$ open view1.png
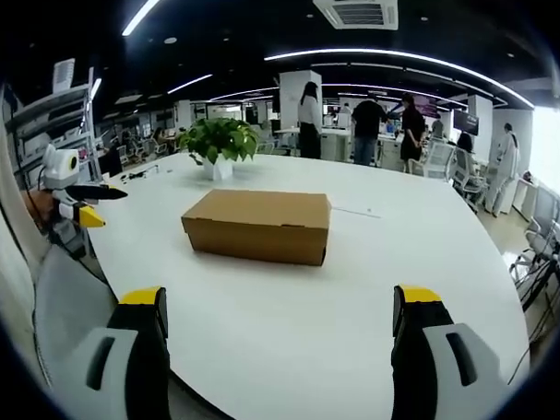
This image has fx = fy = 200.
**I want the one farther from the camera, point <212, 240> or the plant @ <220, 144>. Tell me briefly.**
The plant @ <220, 144> is more distant.

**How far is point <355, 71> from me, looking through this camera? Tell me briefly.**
It's roughly 427.5 centimeters from the lens.

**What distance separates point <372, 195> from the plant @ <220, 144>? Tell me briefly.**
Around 64.5 centimeters.

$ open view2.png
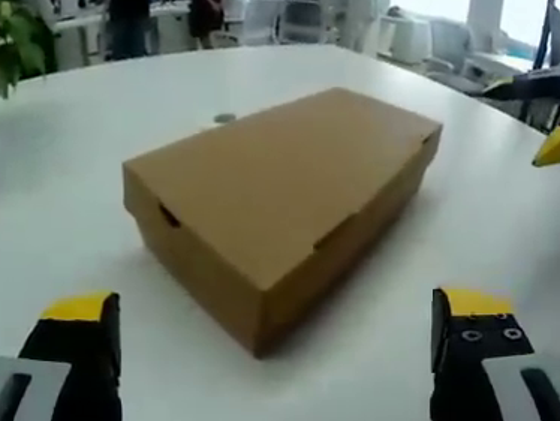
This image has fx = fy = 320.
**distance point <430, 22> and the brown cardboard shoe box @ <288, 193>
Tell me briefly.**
Just about 291.3 centimeters.

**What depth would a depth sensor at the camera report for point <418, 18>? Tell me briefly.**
Looks like 406.0 centimeters.

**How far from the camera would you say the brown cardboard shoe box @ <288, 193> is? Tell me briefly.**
Close to 20.7 centimeters.

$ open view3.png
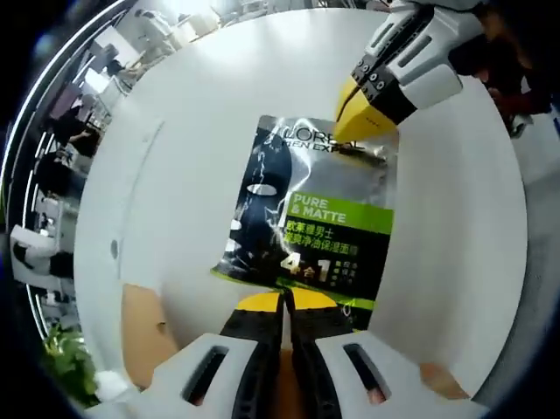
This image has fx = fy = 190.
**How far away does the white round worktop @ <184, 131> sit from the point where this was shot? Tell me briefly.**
The camera is 21.9 centimeters from the white round worktop @ <184, 131>.

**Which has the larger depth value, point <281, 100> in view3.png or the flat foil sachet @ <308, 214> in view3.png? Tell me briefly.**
Point <281, 100> in view3.png is further.

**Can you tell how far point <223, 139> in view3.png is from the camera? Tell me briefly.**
Its depth is about 18.9 centimeters.

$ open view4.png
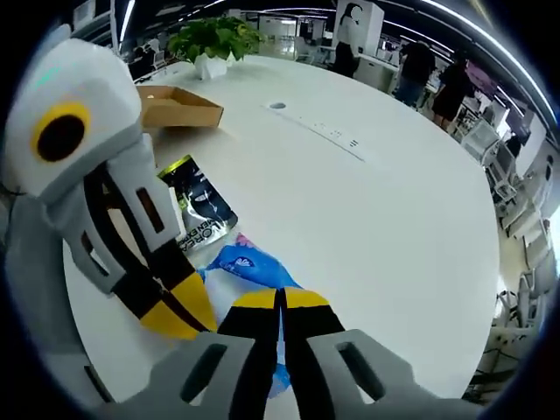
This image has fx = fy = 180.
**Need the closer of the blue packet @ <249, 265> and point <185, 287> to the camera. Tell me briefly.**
The closer one is point <185, 287>.

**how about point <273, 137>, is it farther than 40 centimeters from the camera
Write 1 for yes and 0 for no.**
0

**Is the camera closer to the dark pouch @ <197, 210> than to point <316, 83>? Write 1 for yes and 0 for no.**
1

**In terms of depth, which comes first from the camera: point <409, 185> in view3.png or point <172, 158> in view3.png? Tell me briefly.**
Point <409, 185> in view3.png sits closer.

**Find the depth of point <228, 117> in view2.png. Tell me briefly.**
It's roughly 51.6 centimeters from the lens.

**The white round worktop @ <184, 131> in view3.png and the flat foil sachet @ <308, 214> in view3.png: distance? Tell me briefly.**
The distance is about 21.4 centimeters.

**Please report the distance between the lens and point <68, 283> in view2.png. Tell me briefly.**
It's 23.0 centimeters away.

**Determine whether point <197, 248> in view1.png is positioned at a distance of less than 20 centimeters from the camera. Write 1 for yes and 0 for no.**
0

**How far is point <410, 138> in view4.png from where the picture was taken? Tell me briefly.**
38.7 centimeters, roughly.

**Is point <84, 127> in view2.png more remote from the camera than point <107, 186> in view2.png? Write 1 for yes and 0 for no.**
1

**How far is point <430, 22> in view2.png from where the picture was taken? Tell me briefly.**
The depth is 221.7 centimeters.

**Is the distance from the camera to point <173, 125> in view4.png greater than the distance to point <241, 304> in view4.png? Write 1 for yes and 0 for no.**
1

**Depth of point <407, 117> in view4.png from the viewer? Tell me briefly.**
Around 48.6 centimeters.

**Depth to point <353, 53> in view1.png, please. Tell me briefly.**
Roughly 323.5 centimeters from the viewpoint.

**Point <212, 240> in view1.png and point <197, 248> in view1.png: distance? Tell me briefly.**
Just about 5.9 centimeters.

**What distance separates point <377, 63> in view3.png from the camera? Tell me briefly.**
Roughly 7.5 centimeters.

